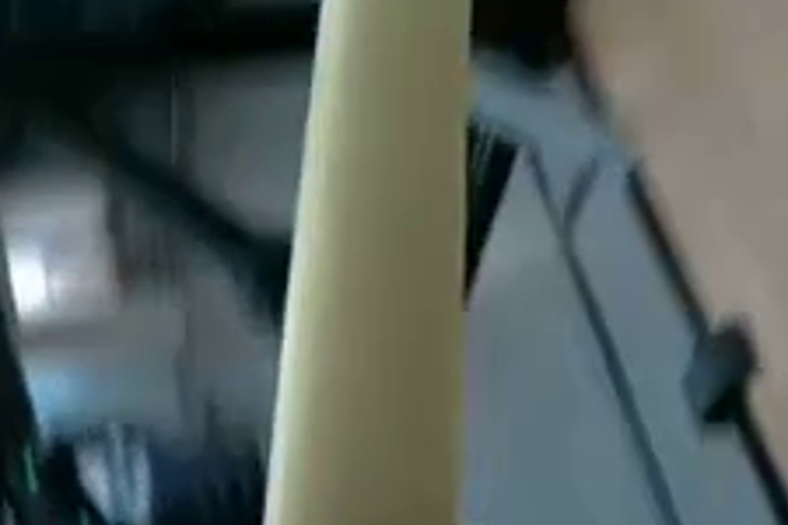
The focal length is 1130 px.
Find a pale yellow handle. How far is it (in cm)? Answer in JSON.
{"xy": [362, 481], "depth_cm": 9.4}
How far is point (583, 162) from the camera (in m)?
0.62
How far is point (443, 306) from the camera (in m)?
0.10
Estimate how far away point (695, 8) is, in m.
0.50
